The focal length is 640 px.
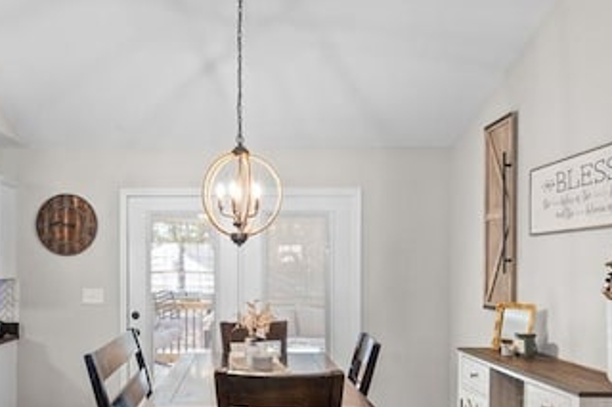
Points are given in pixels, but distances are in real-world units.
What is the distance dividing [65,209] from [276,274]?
1733 millimetres

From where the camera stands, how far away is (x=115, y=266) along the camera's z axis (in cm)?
495

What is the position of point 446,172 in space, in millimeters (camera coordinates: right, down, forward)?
(1088, -219, 5252)

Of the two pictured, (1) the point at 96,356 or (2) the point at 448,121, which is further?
(2) the point at 448,121

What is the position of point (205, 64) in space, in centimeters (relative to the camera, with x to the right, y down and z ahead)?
(-65, -88, 422)

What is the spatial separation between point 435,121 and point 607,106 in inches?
70.9

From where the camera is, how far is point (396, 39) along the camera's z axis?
160 inches

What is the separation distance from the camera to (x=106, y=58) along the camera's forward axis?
4.09 metres

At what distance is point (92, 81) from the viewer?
4.28 meters

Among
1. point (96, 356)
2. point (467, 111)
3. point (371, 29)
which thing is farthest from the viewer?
point (467, 111)

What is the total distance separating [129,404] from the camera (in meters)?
2.85

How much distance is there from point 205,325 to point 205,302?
7.1 inches

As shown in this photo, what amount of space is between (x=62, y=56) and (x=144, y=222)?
1.46m

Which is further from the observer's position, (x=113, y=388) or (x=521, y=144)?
(x=113, y=388)

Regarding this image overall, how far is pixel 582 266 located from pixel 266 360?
160 cm

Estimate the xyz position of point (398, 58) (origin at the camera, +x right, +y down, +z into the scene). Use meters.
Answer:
(0.56, -0.89, 4.24)

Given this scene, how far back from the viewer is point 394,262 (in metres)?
5.13

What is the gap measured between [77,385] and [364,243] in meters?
2.52

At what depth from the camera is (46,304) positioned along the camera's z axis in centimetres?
488

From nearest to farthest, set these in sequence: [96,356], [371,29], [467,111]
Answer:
1. [96,356]
2. [371,29]
3. [467,111]

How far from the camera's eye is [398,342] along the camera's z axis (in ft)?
16.6

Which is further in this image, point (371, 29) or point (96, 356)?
point (371, 29)

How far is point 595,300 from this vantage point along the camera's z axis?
3.09 meters
